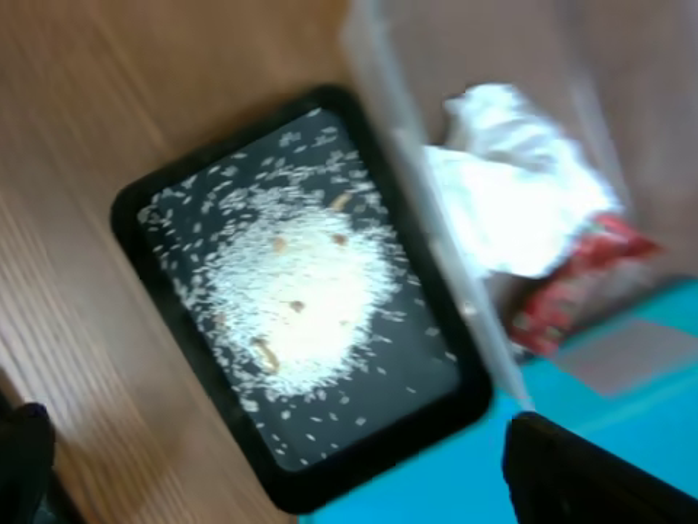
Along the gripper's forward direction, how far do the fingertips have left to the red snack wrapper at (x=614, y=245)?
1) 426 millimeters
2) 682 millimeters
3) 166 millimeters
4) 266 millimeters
4
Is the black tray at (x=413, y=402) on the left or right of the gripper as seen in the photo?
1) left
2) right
2
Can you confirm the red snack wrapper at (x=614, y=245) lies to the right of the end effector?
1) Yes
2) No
1
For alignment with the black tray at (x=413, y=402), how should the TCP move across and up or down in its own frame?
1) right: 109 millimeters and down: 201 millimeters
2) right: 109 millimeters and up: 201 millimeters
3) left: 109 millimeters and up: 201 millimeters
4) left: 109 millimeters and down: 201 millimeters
1
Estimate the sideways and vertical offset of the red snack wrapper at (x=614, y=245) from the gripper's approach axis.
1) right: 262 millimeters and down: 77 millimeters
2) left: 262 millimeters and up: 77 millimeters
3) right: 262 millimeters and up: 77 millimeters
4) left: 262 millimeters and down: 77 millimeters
1
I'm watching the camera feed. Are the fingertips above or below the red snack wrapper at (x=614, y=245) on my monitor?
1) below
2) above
1
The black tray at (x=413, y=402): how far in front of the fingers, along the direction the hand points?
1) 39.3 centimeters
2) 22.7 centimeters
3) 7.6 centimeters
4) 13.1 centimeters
2
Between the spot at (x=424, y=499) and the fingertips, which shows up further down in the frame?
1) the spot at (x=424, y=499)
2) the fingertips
1
